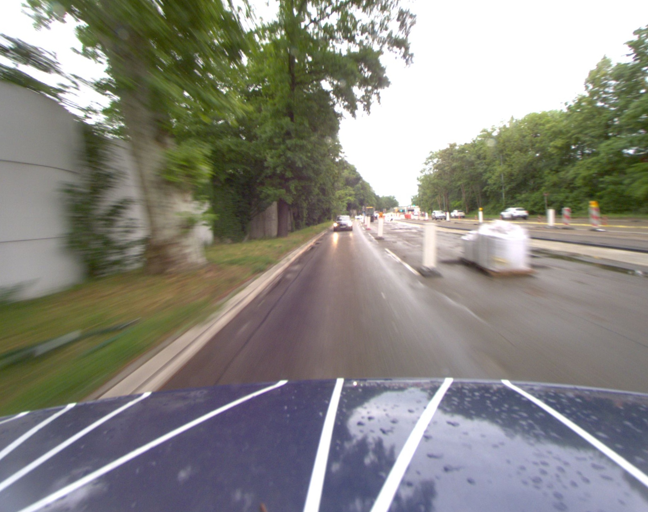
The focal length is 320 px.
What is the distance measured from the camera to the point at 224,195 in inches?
757

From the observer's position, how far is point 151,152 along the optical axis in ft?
23.2

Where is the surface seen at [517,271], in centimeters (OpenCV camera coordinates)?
(438, 33, 714)

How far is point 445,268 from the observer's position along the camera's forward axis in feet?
30.5

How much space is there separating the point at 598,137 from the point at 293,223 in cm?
3360

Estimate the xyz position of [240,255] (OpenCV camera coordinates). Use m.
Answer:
(-3.20, -0.07, 12.73)

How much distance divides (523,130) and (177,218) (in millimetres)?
53905

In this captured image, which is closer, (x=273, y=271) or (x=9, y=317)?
(x=9, y=317)

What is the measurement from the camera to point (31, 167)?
21.6 feet

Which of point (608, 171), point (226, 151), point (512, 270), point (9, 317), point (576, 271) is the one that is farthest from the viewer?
point (608, 171)

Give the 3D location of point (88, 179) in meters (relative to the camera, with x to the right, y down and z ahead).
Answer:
(-6.34, -2.10, 8.86)

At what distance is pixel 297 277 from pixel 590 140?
38.9 metres

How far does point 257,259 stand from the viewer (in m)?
11.1

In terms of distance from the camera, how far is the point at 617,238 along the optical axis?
13.4 m

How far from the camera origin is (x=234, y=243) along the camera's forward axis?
20.1m

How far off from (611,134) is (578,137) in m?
2.89

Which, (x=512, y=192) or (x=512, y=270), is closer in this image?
(x=512, y=270)

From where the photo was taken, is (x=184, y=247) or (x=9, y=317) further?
(x=184, y=247)

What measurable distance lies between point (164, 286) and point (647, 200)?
124ft

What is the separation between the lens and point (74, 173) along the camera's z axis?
8068 millimetres

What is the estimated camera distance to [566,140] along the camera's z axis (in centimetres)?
3356

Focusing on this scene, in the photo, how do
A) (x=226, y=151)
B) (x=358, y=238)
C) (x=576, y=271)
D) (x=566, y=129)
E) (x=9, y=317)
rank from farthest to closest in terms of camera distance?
(x=566, y=129), (x=226, y=151), (x=358, y=238), (x=576, y=271), (x=9, y=317)

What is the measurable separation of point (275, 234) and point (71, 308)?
1941 centimetres
